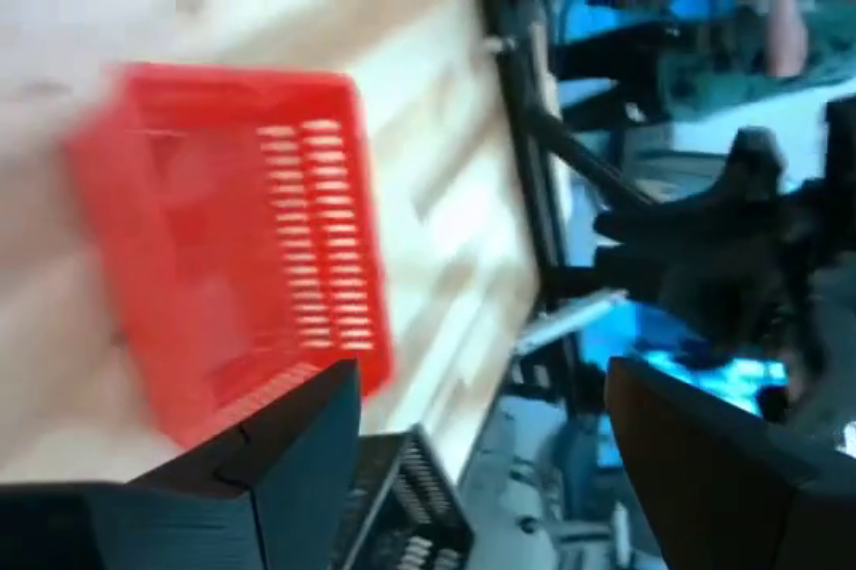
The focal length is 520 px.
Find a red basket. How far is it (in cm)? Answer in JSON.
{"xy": [219, 160], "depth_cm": 24.1}
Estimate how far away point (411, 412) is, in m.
0.41
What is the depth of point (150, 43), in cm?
21.0
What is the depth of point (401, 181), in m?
0.38
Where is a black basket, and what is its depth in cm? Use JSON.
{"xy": [404, 527], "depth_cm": 40.2}
